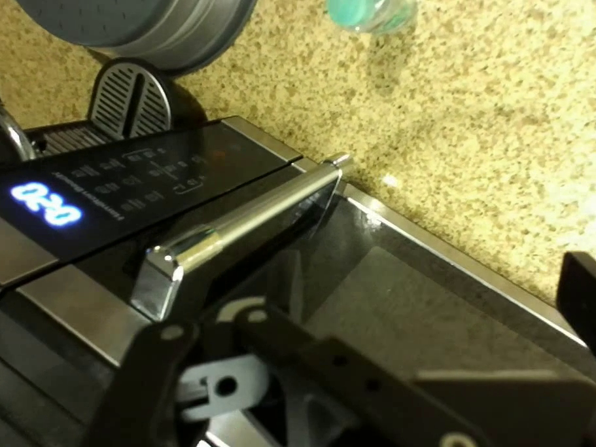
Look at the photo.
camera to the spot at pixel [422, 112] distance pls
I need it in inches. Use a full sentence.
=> The distance between the lens and the spot at pixel [422, 112] is 15.4 in.
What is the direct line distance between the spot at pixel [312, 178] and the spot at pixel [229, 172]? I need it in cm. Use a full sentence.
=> The Euclidean distance from the spot at pixel [312, 178] to the spot at pixel [229, 172] measures 6.9 cm.
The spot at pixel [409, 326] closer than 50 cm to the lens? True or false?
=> true
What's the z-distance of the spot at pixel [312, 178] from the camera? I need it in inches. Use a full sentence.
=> Relative to the camera, the spot at pixel [312, 178] sits at a depth of 12.6 in.
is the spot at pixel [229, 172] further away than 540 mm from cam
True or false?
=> false
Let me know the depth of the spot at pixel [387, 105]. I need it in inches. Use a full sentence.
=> From the lens, the spot at pixel [387, 105] is about 15.9 in away.
